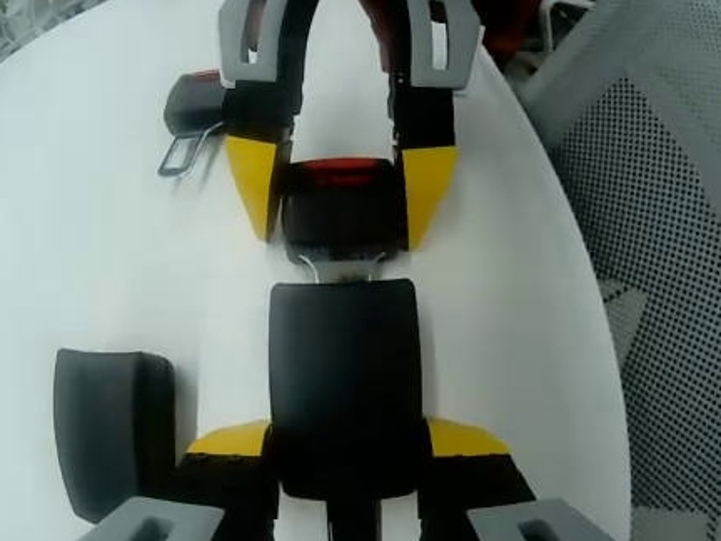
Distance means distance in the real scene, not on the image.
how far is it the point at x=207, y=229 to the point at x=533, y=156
It's about 19.2 cm.
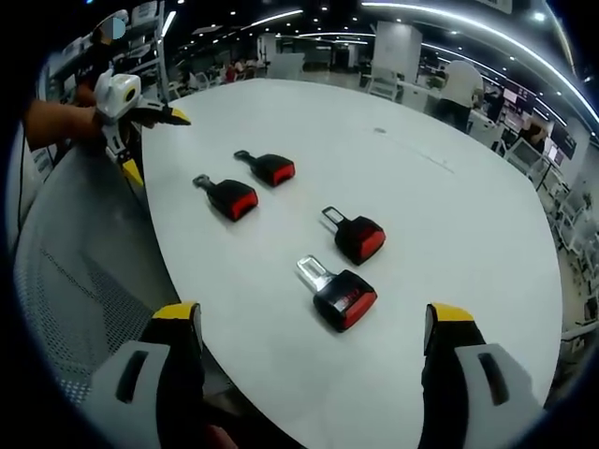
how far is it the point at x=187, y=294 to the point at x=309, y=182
It's about 26.3 cm.
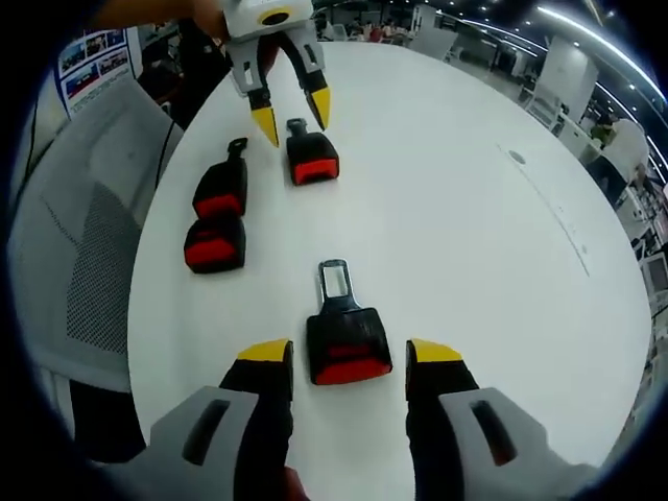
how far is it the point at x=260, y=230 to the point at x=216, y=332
It's about 10.1 cm.
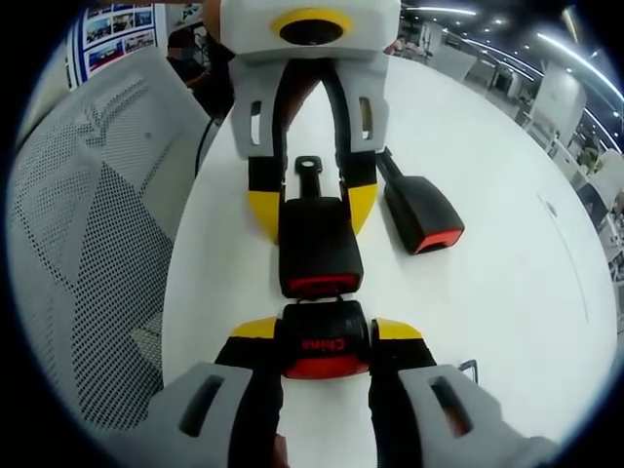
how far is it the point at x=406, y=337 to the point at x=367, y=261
It's about 8.3 cm.
